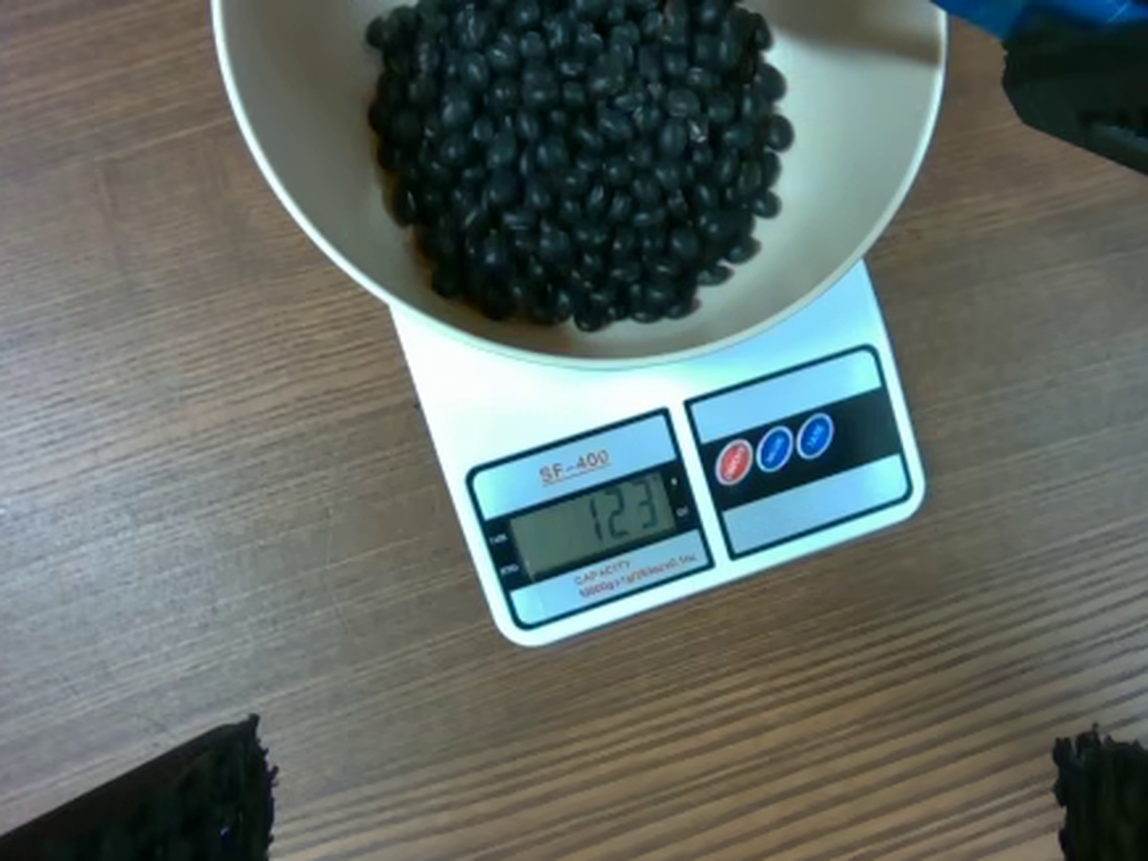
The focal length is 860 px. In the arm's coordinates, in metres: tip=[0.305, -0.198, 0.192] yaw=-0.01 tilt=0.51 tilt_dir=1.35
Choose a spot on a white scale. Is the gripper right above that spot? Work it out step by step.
White scale: at (664, 477)
Going straight down, the gripper lands at: (618, 599)
Offset right in the image ≈ 0.015 m
Offset up in the image ≈ 0.040 m
Image right, in the arm's axes = (cos(yaw), sin(yaw)) = (cos(-0.01), sin(-0.01)) = (1.000, -0.010)
Image up, in the arm's axes = (-sin(yaw), cos(yaw)) = (0.010, 1.000)
Move = offset right * image right + offset up * image up = 0.015 * (1.000, -0.010) + 0.040 * (0.010, 1.000) = (0.015, 0.040) m
New position = tip + move = (0.305, -0.198) + (0.015, 0.040) = (0.320, -0.158) m
Length of the move = sqrt(0.015^2 + 0.040^2) = 0.043 m
Lined up (within 0.02 m)? 0.043 >= 0.02, so no
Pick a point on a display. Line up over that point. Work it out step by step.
Display: at (593, 525)
Going straight down, the gripper lands at: (618, 599)
Offset right in the image ≈ -0.008 m
Offset up in the image ≈ 0.024 m
Image right, in the arm's axes = (cos(yaw), sin(yaw)) = (cos(-0.01), sin(-0.01)) = (1.000, -0.010)
Image up, in the arm's axes = (-sin(yaw), cos(yaw)) = (0.010, 1.000)
Move = offset right * image right + offset up * image up = -0.008 * (1.000, -0.010) + 0.024 * (0.010, 1.000) = (-0.008, 0.024) m
New position = tip + move = (0.305, -0.198) + (-0.008, 0.024) = (0.297, -0.174) m
Length of the move = sqrt((-0.008)^2 + 0.024^2) = 0.025 m
Lined up already (within 0.02 m)? 0.025 >= 0.02, so no
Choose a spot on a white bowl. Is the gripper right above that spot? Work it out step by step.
White bowl: at (857, 53)
Going straight down, the gripper lands at: (618, 599)
Offset right in the image ≈ 0.061 m
Offset up in the image ≈ 0.157 m
Image right, in the arm's axes = (cos(yaw), sin(yaw)) = (cos(-0.01), sin(-0.01)) = (1.000, -0.010)
Image up, in the arm's axes = (-sin(yaw), cos(yaw)) = (0.010, 1.000)
Move = offset right * image right + offset up * image up = 0.061 * (1.000, -0.010) + 0.157 * (0.010, 1.000) = (0.063, 0.156) m
New position = tip + move = (0.305, -0.198) + (0.063, 0.156) = (0.368, -0.042) m
Length of the move = sqrt(0.063^2 + 0.156^2) = 0.168 m
Lined up (within 0.02 m)? 0.168 >= 0.02, so no
